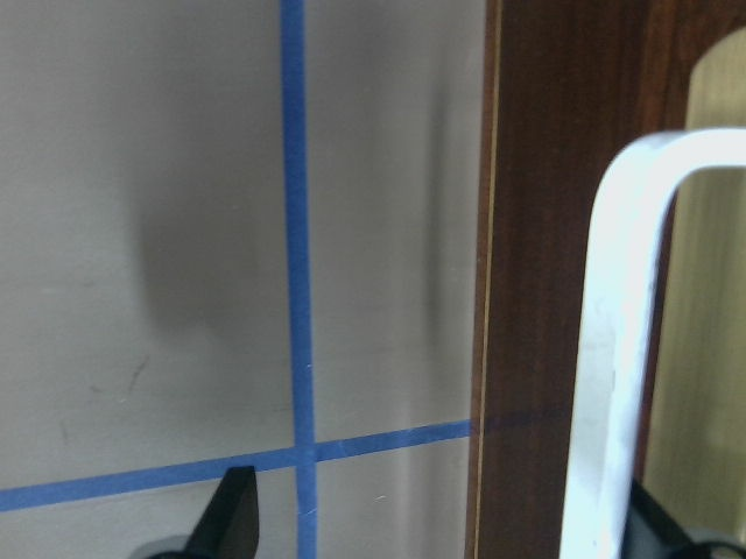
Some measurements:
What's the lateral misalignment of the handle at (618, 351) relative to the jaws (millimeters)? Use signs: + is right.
+43
